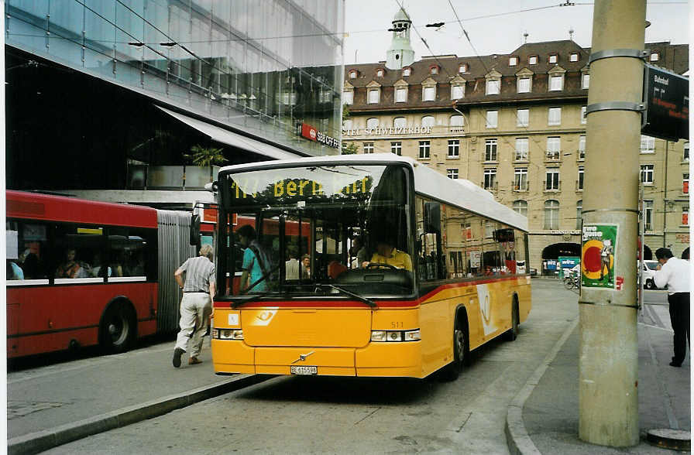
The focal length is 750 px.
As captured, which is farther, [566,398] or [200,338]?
[200,338]

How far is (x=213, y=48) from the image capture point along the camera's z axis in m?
24.5

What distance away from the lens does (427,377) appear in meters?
10.7

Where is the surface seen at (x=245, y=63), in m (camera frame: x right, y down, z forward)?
(-3.55, -5.76, 26.23)

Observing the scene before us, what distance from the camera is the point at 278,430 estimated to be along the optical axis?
735 cm

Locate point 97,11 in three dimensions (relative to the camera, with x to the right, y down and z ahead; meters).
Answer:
(-6.42, -5.55, 19.19)

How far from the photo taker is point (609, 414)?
19.8 feet

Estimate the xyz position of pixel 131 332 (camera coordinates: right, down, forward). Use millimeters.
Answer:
(-3955, 1924, 13680)

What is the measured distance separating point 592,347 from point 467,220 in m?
5.72

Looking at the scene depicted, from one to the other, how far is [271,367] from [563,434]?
3.39 meters

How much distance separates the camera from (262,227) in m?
8.83

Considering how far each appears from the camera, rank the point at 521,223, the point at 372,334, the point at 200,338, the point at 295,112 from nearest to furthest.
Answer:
the point at 372,334 < the point at 200,338 < the point at 521,223 < the point at 295,112

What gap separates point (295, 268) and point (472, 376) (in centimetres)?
384

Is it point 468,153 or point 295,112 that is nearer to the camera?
point 295,112

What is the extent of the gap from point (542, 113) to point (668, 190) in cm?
5117

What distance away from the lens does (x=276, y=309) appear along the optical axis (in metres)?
8.52

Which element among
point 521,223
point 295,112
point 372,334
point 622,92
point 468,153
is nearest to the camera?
point 622,92

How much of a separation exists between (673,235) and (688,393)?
4137mm

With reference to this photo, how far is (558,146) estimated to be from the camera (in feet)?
203

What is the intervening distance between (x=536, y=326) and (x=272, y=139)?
12.9 metres

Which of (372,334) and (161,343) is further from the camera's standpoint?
(161,343)

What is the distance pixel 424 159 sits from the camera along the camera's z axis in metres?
70.1

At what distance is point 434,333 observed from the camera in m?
9.07
